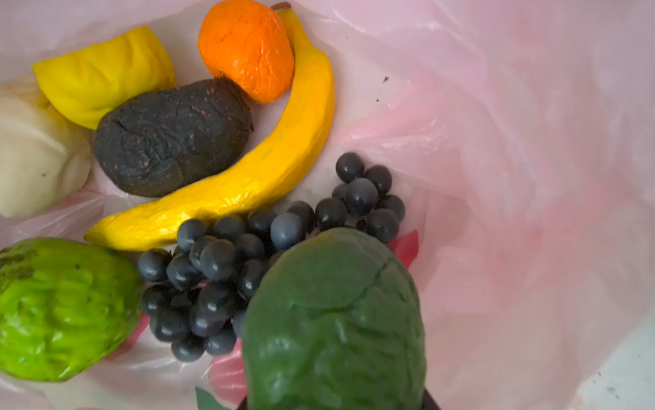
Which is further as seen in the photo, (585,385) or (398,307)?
(585,385)

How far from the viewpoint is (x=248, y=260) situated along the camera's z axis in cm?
14.8

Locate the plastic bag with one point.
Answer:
(519, 86)

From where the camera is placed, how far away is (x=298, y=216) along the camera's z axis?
155 mm

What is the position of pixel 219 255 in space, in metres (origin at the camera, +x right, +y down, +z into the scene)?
(-0.049, 0.022, 0.135)

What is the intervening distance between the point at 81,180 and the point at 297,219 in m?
0.155

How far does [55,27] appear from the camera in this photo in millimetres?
104

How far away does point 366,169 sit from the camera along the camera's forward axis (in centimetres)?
19.5

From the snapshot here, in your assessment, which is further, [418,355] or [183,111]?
[183,111]

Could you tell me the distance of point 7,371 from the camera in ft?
0.489

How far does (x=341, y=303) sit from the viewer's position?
2.80 inches

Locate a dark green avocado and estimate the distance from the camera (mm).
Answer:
(335, 344), 68 mm

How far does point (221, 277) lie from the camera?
0.443 feet

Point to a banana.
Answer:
(271, 165)

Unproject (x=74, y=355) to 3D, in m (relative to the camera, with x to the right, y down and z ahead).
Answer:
(-0.133, 0.074, 0.156)

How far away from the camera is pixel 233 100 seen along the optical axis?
174mm

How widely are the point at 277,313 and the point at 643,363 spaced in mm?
233

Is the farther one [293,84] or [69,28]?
[293,84]

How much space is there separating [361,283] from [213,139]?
130 millimetres
